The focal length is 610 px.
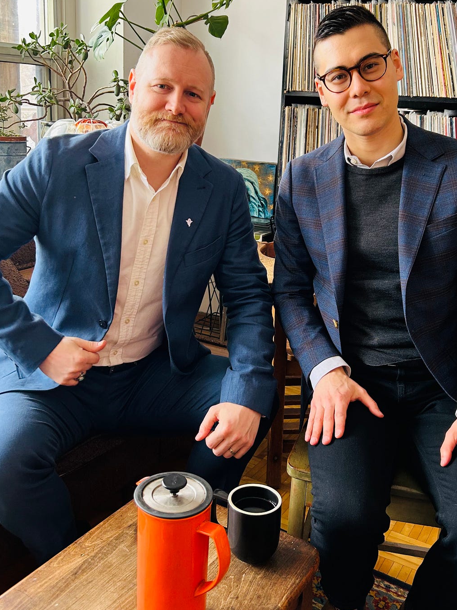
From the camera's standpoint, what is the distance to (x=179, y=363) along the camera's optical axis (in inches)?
62.8

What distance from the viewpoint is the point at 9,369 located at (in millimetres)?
1516

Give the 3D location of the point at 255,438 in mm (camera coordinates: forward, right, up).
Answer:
(1453, 64, -307)

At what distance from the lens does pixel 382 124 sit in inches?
54.3

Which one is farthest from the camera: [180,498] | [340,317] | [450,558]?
[340,317]

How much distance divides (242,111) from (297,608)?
8.11 ft

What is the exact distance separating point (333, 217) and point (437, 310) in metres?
0.32

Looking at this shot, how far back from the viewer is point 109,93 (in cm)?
291

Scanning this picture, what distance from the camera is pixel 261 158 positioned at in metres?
3.04

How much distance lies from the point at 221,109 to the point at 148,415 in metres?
1.99

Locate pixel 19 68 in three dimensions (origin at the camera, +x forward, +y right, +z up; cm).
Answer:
(286, -98, 111)

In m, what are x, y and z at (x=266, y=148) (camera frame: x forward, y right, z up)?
(3.01, 0.19, 0.78)

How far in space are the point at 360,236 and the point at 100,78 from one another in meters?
1.99

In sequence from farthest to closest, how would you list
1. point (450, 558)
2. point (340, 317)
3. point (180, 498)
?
point (340, 317), point (450, 558), point (180, 498)

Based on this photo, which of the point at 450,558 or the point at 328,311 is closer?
the point at 450,558

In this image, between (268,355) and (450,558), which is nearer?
(450,558)

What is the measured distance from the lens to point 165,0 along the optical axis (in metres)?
2.50

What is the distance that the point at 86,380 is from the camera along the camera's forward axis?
153 cm

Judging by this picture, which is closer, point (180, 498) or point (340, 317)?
point (180, 498)

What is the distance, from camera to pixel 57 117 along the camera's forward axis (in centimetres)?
304

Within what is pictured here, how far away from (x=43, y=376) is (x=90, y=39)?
206cm

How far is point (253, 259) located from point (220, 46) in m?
1.81

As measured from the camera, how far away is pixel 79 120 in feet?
8.09
